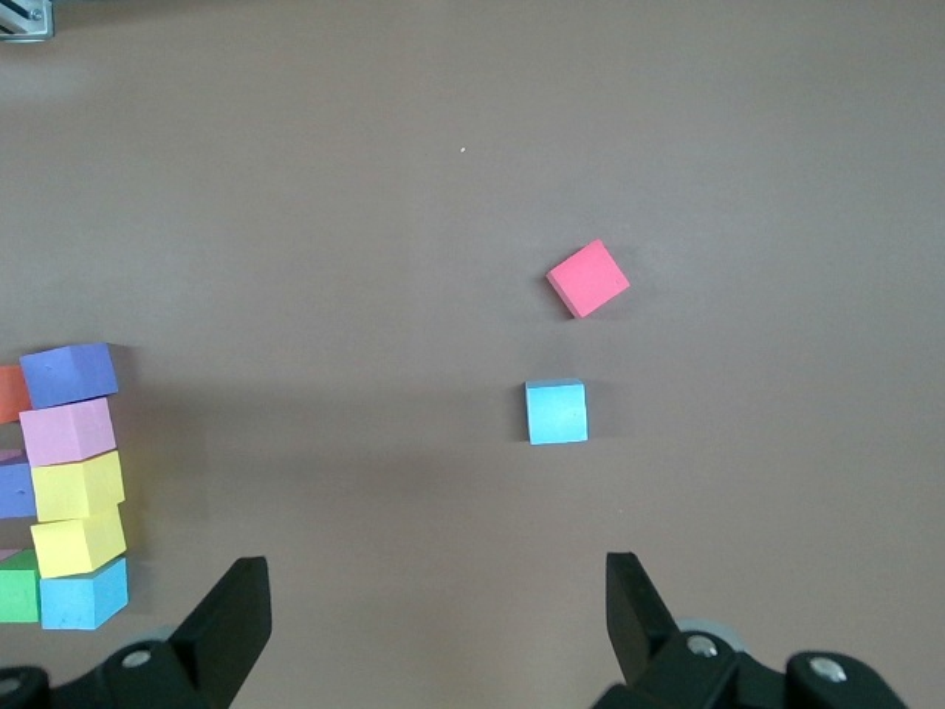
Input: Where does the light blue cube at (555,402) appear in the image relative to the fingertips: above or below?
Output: above
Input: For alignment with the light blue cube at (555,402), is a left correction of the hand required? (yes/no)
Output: no
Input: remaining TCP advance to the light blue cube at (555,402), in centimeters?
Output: 42.7cm
